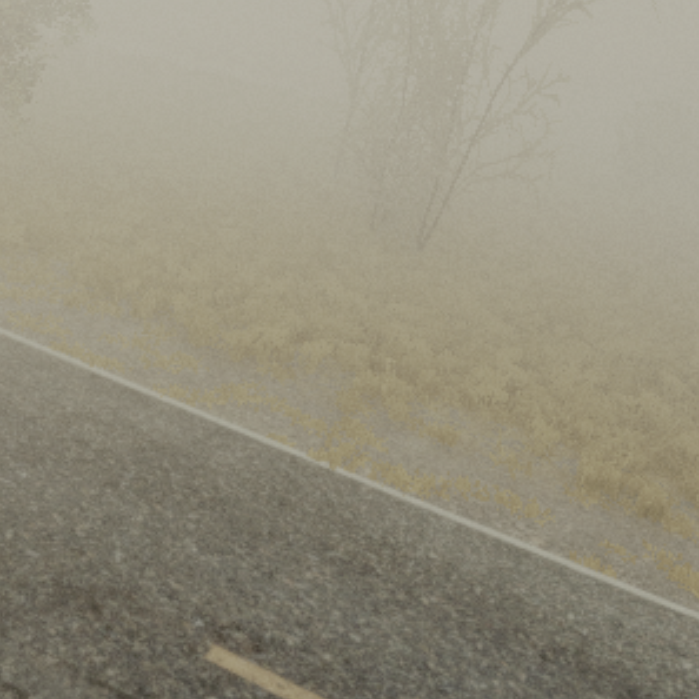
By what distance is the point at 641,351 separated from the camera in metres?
17.7

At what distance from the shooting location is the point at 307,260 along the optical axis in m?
17.8

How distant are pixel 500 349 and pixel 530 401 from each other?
6.32 ft

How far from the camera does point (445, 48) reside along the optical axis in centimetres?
1761

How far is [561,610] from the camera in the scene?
902 centimetres

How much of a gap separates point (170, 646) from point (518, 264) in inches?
700

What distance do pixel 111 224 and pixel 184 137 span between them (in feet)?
45.5

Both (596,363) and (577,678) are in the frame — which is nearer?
(577,678)

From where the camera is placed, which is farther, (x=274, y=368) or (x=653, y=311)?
(x=653, y=311)

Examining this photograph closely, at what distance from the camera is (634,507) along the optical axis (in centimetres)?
1176

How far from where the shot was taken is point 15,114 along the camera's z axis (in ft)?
63.7

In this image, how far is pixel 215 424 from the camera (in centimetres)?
1070

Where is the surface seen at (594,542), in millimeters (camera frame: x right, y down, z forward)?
(3266, 2463, 10797)

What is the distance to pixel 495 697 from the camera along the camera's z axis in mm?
7610

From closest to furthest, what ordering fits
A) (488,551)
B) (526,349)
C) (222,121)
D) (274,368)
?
(488,551) < (274,368) < (526,349) < (222,121)

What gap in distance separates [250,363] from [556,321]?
358 inches

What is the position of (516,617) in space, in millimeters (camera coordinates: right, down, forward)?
(1765, 2740, 8700)

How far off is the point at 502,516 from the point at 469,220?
17.0 meters

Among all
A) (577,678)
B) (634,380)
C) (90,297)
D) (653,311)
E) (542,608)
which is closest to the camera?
(577,678)

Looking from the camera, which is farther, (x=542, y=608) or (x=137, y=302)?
(x=137, y=302)

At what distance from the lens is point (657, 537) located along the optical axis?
11303 millimetres
